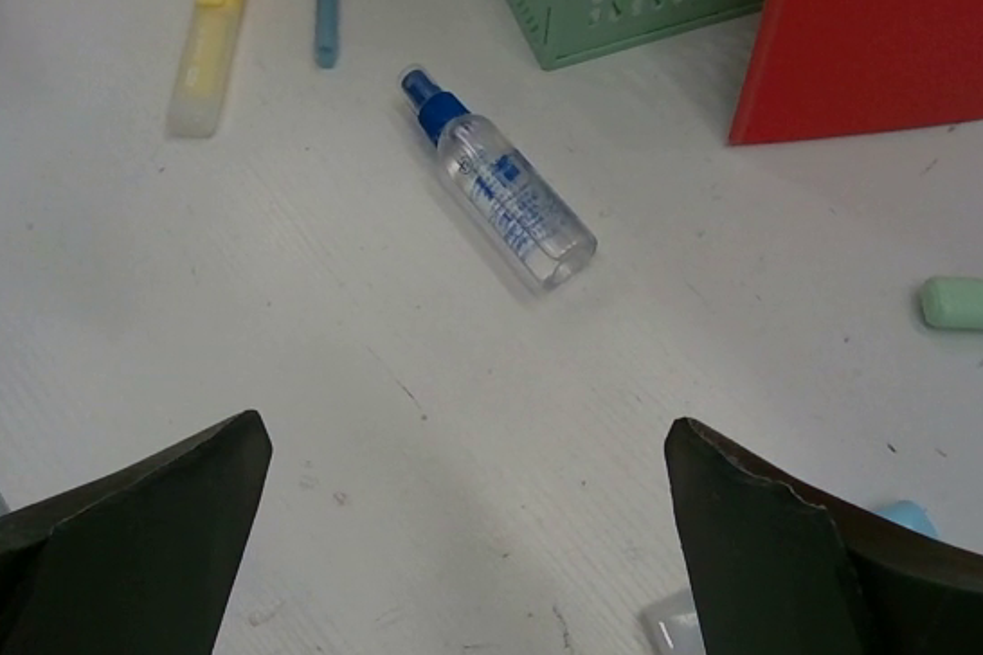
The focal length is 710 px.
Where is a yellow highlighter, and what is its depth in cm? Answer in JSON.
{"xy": [207, 40], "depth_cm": 36.1}
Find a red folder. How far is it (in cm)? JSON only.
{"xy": [910, 22], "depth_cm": 31.2}
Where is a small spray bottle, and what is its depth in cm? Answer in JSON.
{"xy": [505, 184], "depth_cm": 31.8}
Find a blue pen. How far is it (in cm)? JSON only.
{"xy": [328, 4], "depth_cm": 37.9}
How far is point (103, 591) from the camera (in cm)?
8.9
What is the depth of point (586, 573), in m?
0.28
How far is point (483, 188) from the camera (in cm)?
32.1
